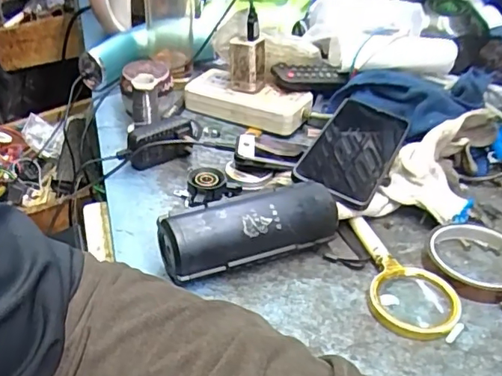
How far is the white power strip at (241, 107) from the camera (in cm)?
65.2
